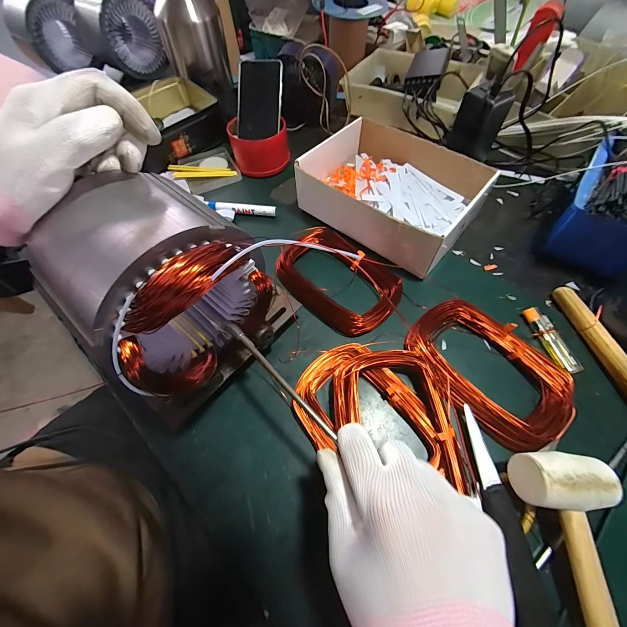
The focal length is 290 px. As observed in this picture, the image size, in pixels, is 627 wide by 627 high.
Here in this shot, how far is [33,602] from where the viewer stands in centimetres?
19.9

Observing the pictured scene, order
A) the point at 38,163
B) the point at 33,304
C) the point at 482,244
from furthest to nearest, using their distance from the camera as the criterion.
the point at 33,304 → the point at 482,244 → the point at 38,163

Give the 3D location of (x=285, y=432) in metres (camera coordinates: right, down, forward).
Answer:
(-0.031, 0.133, 0.320)

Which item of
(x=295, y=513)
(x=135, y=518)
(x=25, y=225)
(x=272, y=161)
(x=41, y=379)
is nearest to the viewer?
(x=25, y=225)

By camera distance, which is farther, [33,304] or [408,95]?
[33,304]

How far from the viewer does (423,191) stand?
0.455m

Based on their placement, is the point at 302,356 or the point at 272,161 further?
the point at 272,161

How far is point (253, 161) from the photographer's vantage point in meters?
0.520

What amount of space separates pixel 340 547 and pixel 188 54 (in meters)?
0.818

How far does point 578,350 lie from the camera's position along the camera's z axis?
348 mm

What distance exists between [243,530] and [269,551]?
0.104 feet

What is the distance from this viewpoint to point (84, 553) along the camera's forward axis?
24.6 centimetres

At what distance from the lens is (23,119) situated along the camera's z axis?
0.599ft

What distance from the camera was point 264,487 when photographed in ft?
0.964

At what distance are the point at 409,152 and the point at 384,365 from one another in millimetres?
357

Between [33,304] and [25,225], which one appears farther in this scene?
[33,304]

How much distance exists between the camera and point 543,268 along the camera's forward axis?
16.51 inches

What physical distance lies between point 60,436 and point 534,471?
60.3cm

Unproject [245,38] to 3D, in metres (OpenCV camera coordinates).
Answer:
(-0.188, -0.760, 0.794)

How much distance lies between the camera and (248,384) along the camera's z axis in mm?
345

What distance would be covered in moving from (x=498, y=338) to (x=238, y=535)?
1.178ft

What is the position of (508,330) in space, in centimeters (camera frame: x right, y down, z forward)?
(23.7, 2.0, 34.9)

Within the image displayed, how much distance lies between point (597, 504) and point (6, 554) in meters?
0.454
